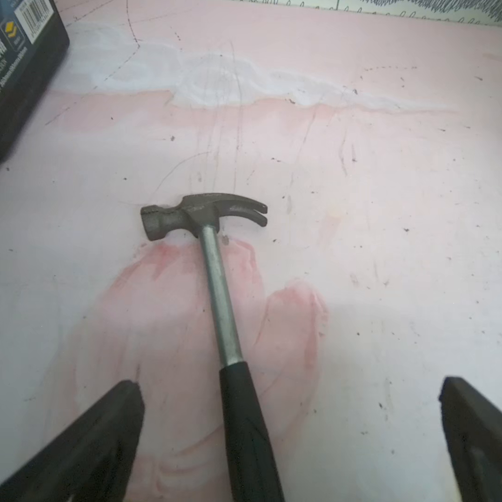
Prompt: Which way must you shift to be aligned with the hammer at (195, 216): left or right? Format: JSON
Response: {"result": "left"}

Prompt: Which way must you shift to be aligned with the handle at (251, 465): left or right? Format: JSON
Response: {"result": "left"}

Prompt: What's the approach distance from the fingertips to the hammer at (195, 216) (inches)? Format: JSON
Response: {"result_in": 3.4}

